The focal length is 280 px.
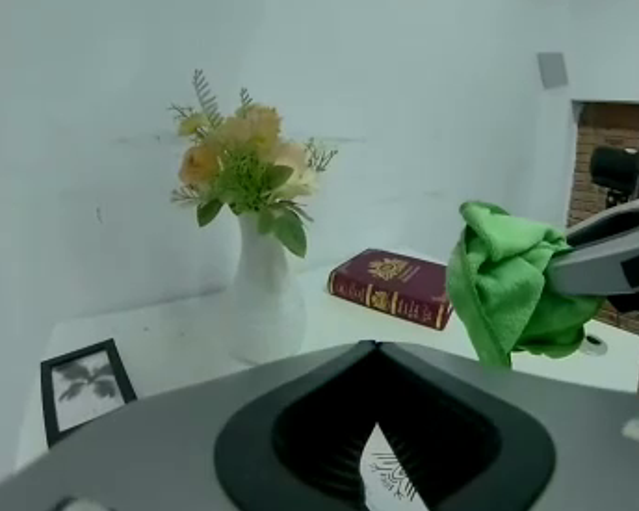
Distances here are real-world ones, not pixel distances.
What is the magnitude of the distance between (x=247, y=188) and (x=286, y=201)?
1.70 inches

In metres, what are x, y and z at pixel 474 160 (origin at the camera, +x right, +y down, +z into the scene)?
(0.567, -0.343, 0.884)

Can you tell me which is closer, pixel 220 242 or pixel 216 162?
pixel 216 162

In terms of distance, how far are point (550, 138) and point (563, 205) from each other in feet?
1.526

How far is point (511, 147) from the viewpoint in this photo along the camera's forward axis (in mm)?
1032

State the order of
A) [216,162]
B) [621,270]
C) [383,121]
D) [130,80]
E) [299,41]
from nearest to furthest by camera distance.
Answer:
[621,270] < [216,162] < [130,80] < [299,41] < [383,121]

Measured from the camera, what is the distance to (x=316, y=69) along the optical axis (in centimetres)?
49.9

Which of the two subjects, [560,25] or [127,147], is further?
[560,25]

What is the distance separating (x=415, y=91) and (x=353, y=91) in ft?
0.724

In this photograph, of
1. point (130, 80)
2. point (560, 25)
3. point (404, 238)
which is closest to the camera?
point (130, 80)

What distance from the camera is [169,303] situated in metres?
0.494

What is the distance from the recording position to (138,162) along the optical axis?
1.344 ft

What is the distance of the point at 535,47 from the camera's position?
99.2 cm

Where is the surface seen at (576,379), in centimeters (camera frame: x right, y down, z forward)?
(32.8, 18.2, 26.8)

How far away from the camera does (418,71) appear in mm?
634

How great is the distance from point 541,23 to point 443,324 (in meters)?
1.970

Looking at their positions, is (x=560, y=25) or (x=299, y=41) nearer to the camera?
(x=299, y=41)

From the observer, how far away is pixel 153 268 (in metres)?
0.472

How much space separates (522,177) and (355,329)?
1.349m

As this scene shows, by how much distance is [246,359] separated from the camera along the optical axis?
0.368 meters

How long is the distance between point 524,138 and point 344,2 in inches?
46.72

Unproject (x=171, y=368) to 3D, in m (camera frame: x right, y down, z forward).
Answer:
(-0.195, 0.151, 0.352)

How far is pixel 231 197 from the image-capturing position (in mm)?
267
